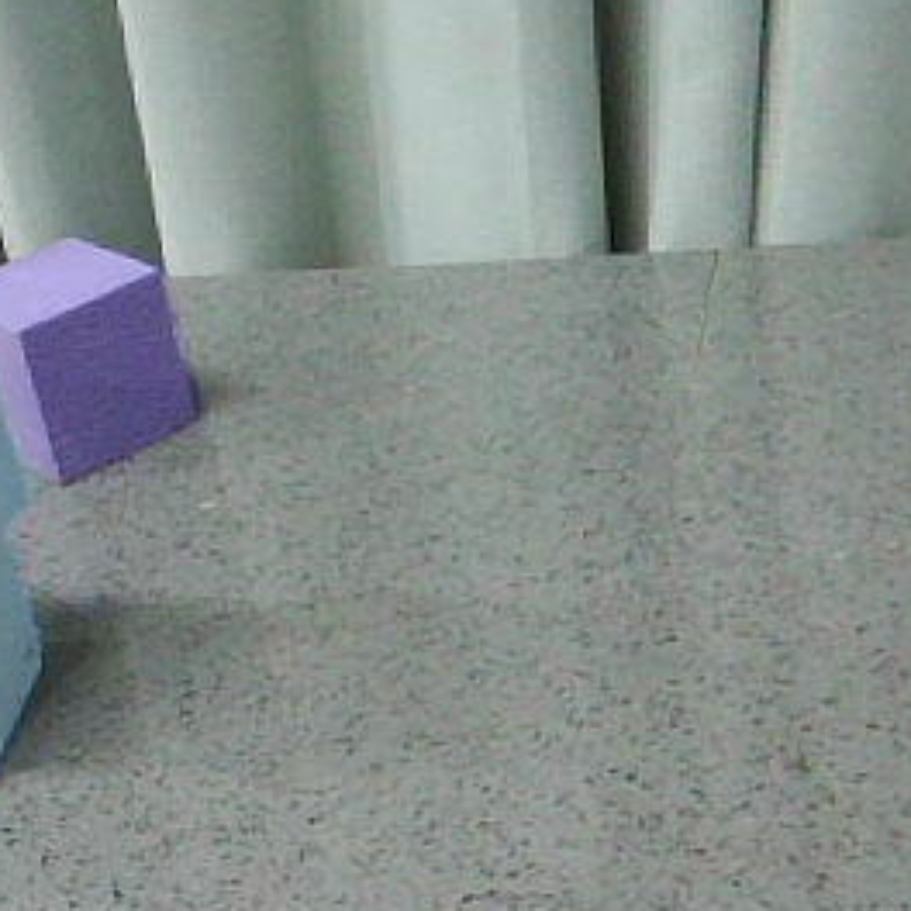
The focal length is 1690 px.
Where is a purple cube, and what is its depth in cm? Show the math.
Position in the image: (77, 326)
Endpoints: (38, 252), (128, 454)
Size in pixels = √((128 − 38)² + (454 − 252)²) = 221 px
Actual size ≈ 7.9 cm
Depth = focal length × actual size / size in pixels = 1690 × 7.9 / 221 = 60.4 cm
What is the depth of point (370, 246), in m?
0.754
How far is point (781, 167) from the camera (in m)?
0.664
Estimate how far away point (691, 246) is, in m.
0.686
